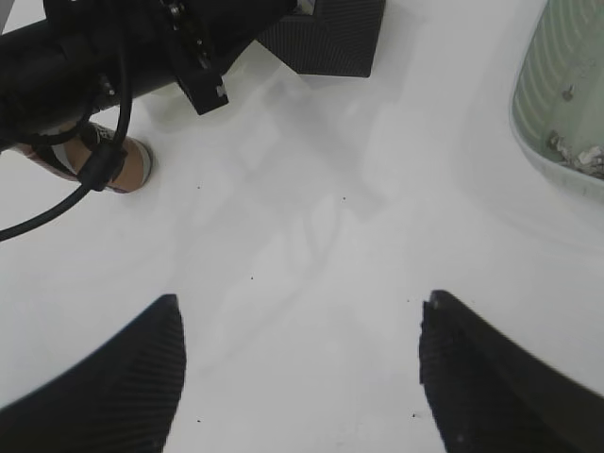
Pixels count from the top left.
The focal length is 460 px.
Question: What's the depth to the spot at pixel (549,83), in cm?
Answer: ~30.0 cm

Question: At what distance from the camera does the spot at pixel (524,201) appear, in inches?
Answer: ~12.6 in

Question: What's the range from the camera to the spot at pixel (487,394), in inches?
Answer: ~3.3 in

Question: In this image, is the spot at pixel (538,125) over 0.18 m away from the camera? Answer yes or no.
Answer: yes

